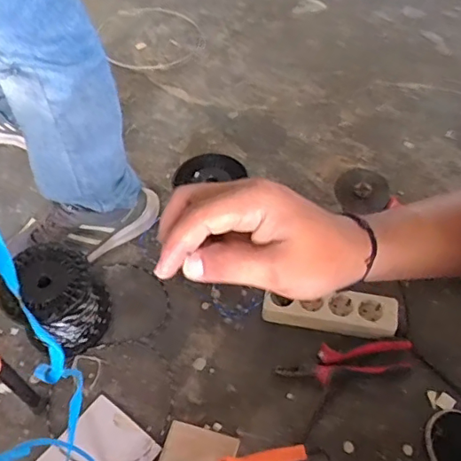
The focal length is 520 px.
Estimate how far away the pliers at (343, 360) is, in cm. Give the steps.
Edges: (274, 372), (412, 346)
True size parallel to the image plane ~ 20.4 cm
Size in the image = sqrt((412 - 274)**2 + (372 - 346)**2) = 140 px
Distance from the camera = focal length * true size / size in the image = 520 * 20.4 / 140 = 75.8 cm
